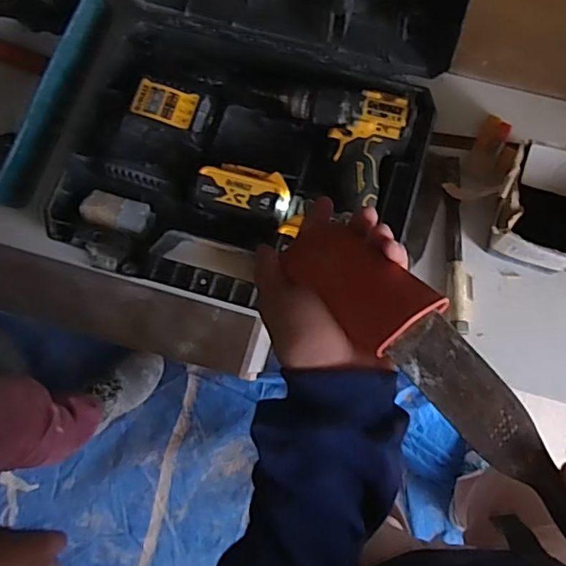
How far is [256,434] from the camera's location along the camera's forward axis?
1.038 feet

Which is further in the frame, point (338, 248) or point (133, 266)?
point (133, 266)

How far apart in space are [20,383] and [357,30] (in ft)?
2.46

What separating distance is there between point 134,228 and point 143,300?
397 mm

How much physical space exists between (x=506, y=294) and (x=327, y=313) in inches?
17.25

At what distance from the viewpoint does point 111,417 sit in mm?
1443

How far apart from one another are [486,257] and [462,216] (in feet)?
0.20

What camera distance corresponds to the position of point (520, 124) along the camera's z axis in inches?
28.01

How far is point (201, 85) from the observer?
0.72 meters

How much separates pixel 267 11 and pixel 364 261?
1.626 feet

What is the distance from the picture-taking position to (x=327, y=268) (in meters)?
0.36

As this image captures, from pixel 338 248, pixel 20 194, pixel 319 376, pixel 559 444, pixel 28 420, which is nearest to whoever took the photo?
pixel 319 376

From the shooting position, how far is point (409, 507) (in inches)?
53.12

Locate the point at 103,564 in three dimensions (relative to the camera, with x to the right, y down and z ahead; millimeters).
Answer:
(-431, 686, 1494)

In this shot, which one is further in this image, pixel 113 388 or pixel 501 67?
pixel 113 388

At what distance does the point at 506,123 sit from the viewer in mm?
697

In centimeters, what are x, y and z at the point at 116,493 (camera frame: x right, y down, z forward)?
(-40.2, 51.4, 148.0)

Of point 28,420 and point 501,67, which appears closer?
point 501,67

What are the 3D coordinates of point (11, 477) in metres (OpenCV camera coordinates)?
(-0.676, 0.483, 1.540)

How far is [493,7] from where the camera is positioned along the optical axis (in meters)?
0.59

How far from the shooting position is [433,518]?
1357mm

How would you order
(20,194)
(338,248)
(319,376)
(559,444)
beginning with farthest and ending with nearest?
1. (559,444)
2. (20,194)
3. (338,248)
4. (319,376)

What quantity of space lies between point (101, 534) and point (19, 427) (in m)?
0.66
